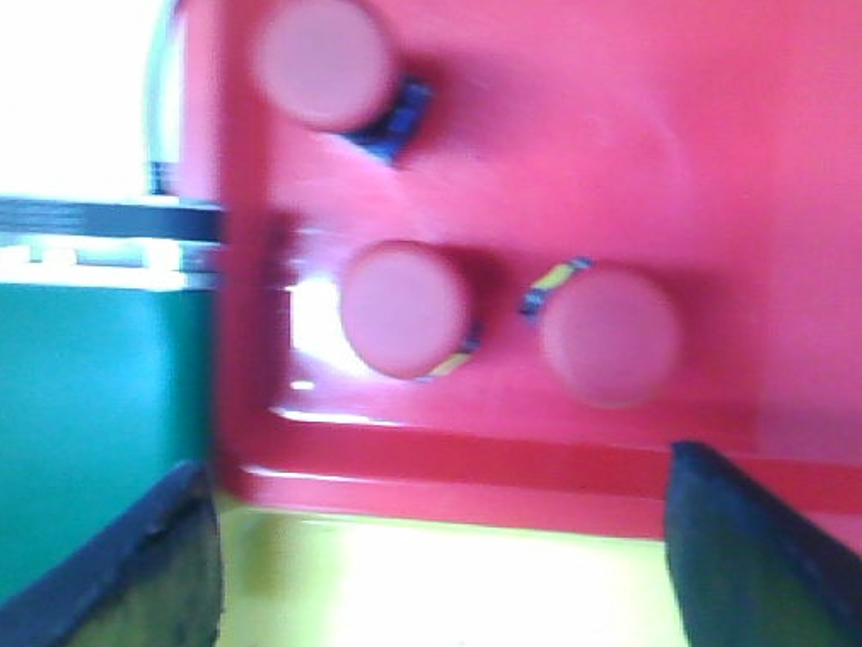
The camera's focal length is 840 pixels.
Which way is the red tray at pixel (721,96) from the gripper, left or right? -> right
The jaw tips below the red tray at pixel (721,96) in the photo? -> yes
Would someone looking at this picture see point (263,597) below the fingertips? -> yes
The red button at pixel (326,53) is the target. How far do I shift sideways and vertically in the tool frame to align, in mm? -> 32 mm to the left, 51 mm up
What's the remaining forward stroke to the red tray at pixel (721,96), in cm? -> 20.2 cm
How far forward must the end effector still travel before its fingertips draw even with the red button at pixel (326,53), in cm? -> 13.3 cm
